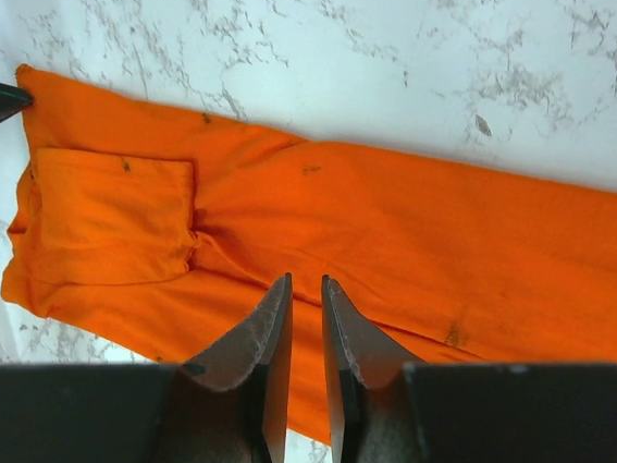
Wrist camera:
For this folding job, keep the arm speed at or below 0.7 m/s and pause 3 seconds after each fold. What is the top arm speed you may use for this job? The top arm speed I may use is 0.7 m/s.
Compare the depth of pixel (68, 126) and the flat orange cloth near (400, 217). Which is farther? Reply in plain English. Pixel (68, 126) is the more distant one.
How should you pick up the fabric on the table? I should pinch a single edge or corner gently and lift slowly so it doesn't bunch up.
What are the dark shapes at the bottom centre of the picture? They are the two fingers of my gripper.
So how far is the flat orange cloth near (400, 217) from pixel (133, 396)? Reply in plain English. About 9.6 inches, straight-line.
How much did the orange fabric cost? Can't tell from the photo.
